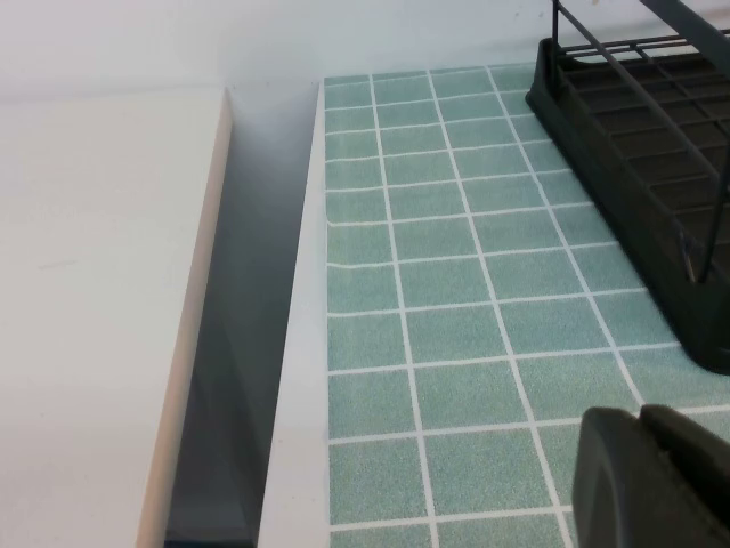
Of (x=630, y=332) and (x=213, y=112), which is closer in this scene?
(x=630, y=332)

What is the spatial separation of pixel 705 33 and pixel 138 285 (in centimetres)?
33.6

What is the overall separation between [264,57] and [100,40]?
0.150 metres

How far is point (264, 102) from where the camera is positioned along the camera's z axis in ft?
2.234

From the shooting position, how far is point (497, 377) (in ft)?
1.137

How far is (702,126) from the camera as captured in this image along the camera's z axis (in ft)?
1.719

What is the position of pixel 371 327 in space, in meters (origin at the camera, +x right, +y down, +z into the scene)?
(0.002, 0.026, 0.381)

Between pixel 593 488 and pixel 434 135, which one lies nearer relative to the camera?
pixel 593 488

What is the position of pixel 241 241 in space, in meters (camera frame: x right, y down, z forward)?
(-0.141, -0.044, 0.773)

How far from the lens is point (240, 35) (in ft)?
2.110

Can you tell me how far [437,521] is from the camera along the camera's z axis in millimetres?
287

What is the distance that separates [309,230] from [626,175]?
203 millimetres

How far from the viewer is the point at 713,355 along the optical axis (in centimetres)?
34.0

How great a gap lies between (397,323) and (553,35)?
299 millimetres

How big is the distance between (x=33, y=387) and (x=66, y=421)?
0.035 metres

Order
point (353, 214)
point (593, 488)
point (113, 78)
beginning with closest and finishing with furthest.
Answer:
point (593, 488), point (353, 214), point (113, 78)

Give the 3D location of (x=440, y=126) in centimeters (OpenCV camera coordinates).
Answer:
(5.9, -12.5, 56.3)

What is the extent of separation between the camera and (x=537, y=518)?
0.285 m

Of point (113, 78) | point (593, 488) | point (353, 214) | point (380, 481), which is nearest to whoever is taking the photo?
point (593, 488)

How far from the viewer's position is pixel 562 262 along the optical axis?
1.367ft

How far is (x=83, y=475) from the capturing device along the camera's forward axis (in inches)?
12.66

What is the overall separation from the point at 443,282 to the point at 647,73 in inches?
12.74

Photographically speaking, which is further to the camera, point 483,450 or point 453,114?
point 453,114
